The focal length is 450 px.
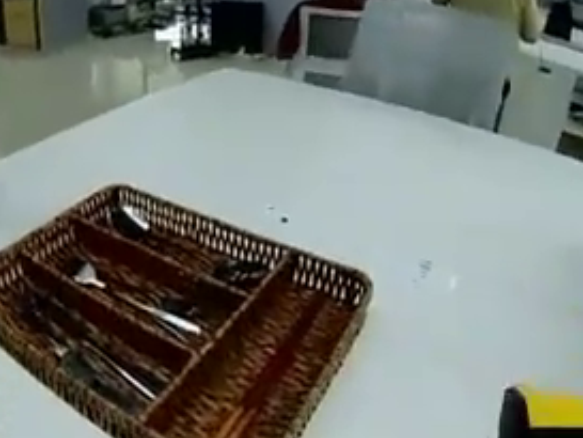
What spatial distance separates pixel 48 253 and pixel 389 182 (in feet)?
1.83

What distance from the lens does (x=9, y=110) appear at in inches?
115.70

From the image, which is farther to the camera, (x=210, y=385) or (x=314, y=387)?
(x=210, y=385)

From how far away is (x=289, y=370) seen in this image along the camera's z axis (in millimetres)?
403

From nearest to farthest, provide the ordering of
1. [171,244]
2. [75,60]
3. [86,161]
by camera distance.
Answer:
1. [171,244]
2. [86,161]
3. [75,60]

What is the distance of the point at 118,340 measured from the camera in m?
0.40

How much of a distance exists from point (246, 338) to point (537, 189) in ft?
2.35

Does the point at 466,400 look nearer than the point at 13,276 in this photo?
Yes

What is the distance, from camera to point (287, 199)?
686 mm

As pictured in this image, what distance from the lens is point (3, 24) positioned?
4.34 m

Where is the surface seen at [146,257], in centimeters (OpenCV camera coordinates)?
(-15.5, 4.3, 46.7)

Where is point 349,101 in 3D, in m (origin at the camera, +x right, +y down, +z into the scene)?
(0.156, -0.306, 1.150)

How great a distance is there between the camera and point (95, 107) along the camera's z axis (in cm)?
308.2

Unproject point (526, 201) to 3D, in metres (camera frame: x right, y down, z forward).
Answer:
(0.454, -0.027, 0.785)

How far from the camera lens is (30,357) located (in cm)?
34.0

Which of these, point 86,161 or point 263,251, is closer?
point 263,251

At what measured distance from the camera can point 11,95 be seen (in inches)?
126.84

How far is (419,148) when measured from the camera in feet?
3.04

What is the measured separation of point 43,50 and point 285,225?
5.07 meters

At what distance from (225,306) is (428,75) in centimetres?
93.7

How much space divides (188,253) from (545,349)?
445mm

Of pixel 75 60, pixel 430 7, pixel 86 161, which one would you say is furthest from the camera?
pixel 75 60

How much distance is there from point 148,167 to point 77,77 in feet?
11.82
